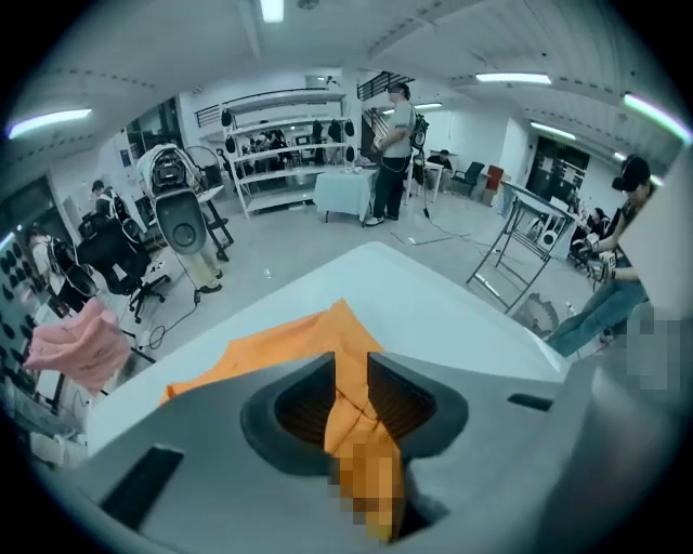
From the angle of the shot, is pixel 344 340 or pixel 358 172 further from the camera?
pixel 358 172

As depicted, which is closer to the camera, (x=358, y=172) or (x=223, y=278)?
(x=223, y=278)

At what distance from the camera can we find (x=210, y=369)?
0.16 meters

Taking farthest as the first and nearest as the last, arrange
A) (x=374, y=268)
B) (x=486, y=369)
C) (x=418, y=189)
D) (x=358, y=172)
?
(x=418, y=189), (x=358, y=172), (x=374, y=268), (x=486, y=369)

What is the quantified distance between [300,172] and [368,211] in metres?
1.33

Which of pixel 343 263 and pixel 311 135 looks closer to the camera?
pixel 343 263

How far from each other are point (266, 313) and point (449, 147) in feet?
20.36

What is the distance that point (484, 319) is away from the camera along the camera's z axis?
0.21m

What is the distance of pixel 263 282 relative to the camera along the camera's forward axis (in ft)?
4.56

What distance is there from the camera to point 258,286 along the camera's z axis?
1.36 metres

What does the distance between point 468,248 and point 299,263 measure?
201.2cm

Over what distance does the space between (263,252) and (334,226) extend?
3.148 feet

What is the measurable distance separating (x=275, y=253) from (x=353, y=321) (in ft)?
5.76

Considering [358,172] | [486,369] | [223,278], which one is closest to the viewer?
[486,369]

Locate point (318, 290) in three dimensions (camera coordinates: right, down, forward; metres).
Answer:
(-0.051, 0.029, 0.272)

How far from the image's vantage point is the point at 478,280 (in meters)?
1.30

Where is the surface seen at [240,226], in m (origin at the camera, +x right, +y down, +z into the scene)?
(-1.720, -0.747, 2.265)

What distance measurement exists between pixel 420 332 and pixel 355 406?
0.429 feet

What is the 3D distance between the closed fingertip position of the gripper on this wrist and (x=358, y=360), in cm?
6.3

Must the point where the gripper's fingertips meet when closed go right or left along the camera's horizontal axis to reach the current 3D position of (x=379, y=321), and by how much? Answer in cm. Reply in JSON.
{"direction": "right", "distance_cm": 3.6}

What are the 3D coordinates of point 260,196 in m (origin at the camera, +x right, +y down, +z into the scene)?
(-1.785, -1.558, 2.868)

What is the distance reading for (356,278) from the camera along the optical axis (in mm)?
292

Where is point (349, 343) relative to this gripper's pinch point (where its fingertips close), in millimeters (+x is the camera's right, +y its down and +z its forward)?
(-8, 25, 63)

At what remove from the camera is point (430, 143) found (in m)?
4.23

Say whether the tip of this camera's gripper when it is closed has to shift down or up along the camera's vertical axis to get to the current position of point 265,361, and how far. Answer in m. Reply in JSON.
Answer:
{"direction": "down", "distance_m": 0.051}

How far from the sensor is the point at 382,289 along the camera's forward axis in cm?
27.2

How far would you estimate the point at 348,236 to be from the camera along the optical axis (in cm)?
194.9
